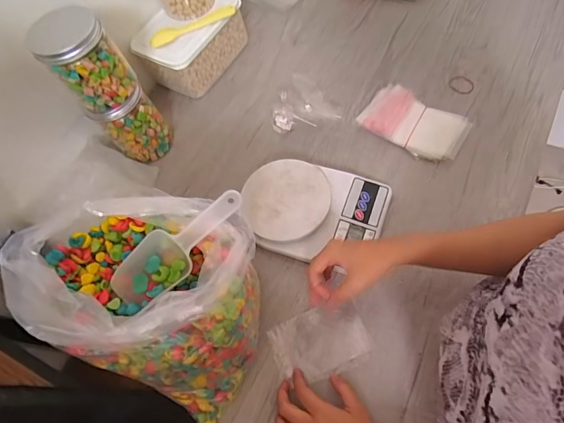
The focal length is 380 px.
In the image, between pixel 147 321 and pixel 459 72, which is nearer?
pixel 147 321

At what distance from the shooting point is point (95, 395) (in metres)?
0.501

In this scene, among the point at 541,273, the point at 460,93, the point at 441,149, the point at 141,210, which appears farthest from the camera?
the point at 460,93

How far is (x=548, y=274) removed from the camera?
25.1 centimetres

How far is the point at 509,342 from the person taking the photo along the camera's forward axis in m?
0.255

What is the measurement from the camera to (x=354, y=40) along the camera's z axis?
0.763 meters

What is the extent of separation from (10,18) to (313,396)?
0.615 m

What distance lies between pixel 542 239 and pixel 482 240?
0.194ft

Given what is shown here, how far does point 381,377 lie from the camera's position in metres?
0.480

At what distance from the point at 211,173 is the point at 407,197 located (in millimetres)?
345

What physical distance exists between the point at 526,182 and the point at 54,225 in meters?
0.744

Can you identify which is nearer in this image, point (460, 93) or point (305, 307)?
point (305, 307)

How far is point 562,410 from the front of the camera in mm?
197

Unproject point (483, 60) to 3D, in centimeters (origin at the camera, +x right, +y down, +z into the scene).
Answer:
(37.6, -28.1, 68.2)

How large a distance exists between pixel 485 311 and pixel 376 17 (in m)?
0.674

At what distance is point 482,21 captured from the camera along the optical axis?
76.0 centimetres

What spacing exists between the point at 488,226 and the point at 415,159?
0.731 feet

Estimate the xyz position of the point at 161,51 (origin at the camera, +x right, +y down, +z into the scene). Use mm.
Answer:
(-200, -271, 671)

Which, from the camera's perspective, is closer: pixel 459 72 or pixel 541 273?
pixel 541 273

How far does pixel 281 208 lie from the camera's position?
1.870ft

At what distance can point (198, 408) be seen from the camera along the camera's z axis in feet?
1.584

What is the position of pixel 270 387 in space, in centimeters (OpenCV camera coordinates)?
(-1.3, 22.9, 50.1)

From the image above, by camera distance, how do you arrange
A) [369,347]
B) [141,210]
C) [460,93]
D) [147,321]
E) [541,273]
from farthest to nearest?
[460,93] > [369,347] > [141,210] > [147,321] > [541,273]
